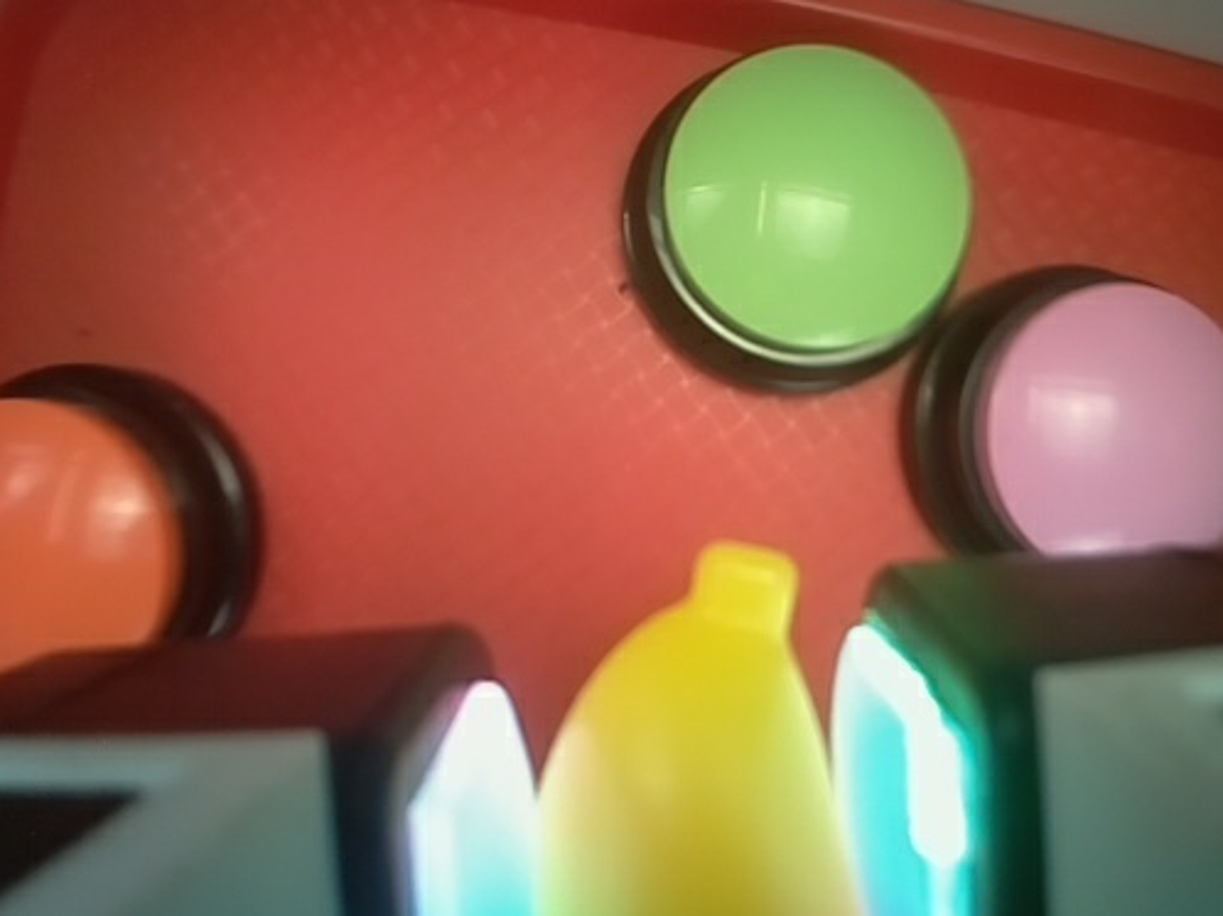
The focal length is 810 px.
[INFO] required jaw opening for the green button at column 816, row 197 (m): 0.07
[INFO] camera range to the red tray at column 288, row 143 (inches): 8
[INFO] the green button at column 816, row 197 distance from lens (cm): 18
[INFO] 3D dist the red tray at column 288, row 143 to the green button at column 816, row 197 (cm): 13
